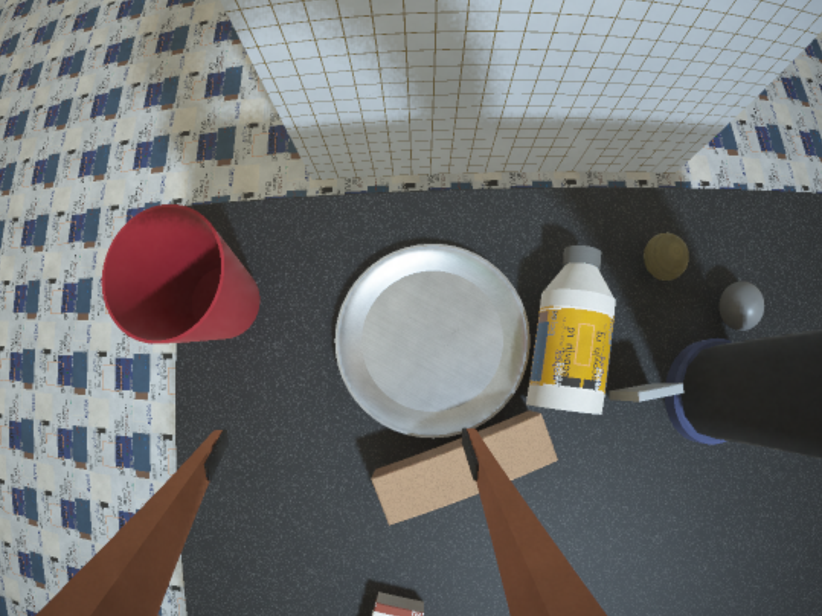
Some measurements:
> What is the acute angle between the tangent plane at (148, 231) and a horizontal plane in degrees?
83
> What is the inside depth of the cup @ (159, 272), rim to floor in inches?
4.5
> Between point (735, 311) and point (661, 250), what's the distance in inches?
3.4
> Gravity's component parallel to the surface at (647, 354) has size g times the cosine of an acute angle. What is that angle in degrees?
90
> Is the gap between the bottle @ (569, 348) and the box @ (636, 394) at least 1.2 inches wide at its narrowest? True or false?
false
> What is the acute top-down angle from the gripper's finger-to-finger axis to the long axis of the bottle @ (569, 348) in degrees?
78
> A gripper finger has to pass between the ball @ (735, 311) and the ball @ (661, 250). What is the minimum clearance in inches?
1.8
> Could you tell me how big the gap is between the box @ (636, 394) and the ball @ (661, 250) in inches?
3.4
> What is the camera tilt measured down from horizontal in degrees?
82
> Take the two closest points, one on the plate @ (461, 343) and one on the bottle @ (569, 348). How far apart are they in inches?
0.2
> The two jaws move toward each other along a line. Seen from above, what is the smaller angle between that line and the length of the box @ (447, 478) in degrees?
19
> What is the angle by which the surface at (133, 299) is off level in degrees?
83
